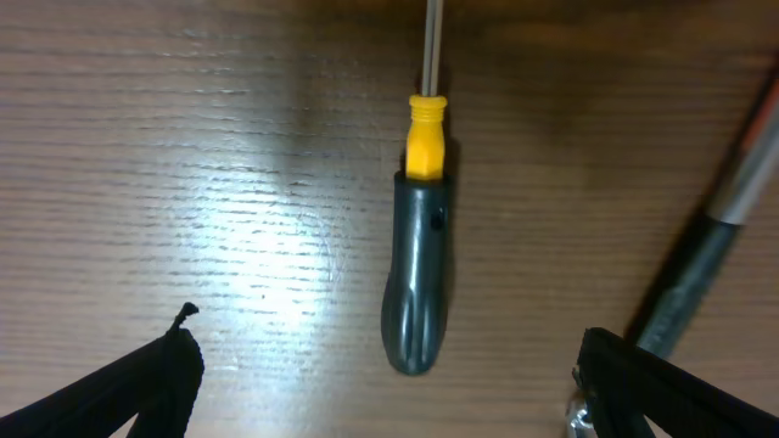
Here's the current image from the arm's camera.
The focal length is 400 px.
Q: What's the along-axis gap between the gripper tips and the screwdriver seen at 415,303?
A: The screwdriver seen at 415,303 is 3.4cm ahead.
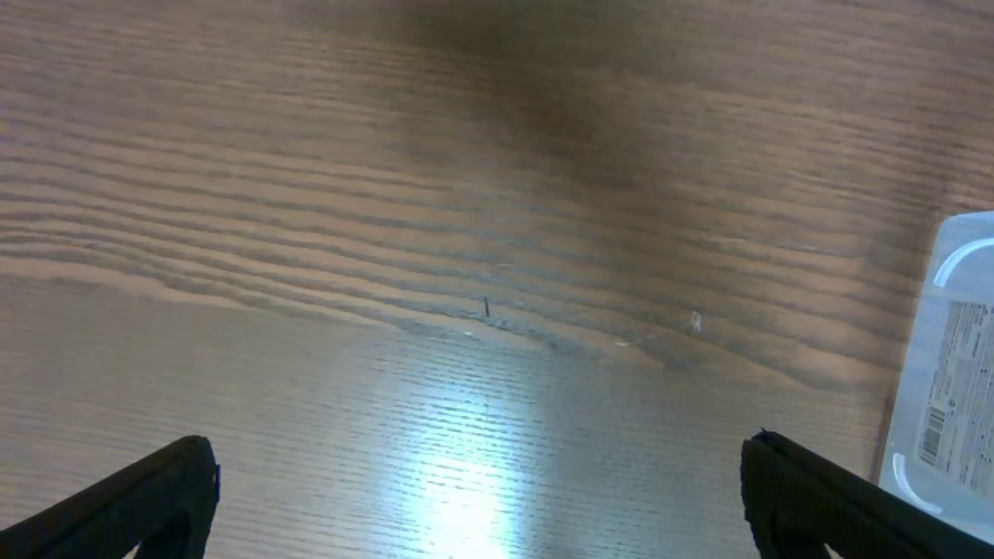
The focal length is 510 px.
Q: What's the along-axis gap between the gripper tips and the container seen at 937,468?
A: The container seen at 937,468 is 10.1cm ahead.
